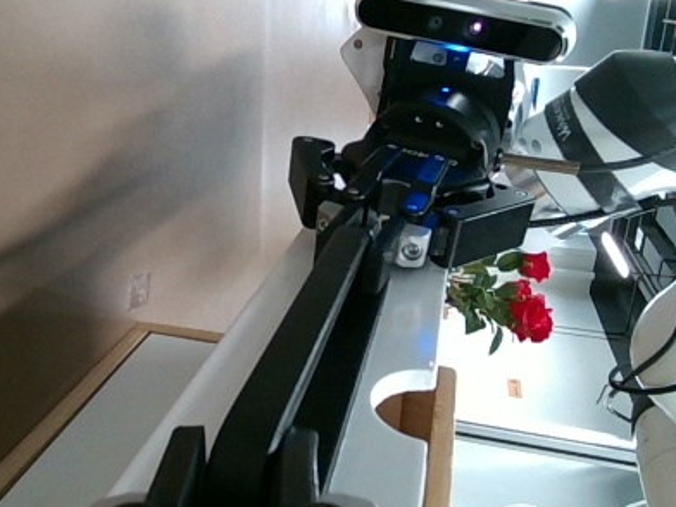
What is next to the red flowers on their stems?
Green leaves are next to the red flowers.

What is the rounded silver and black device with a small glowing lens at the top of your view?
A camera

Where along the depth axis is the surface at <76, 440>, counting from the camera in cm? Spell it out.
Thirty-three centimetres

How much distance separates the camera from the black bar at <323, 311> in cm? Spell it out.
Twenty centimetres

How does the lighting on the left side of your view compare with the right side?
The left side is dimmer and shadowed, while the right side is brighter.

Quick one: the surface at <195, 452> nearer the lens than the surface at <357, 383>?
Yes

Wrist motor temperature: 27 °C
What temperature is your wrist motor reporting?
My wrist motor is reporting 27 °C.

What's the depth of the surface at <621, 209> in this frame in cm? Spell it out.
Forty-six centimetres

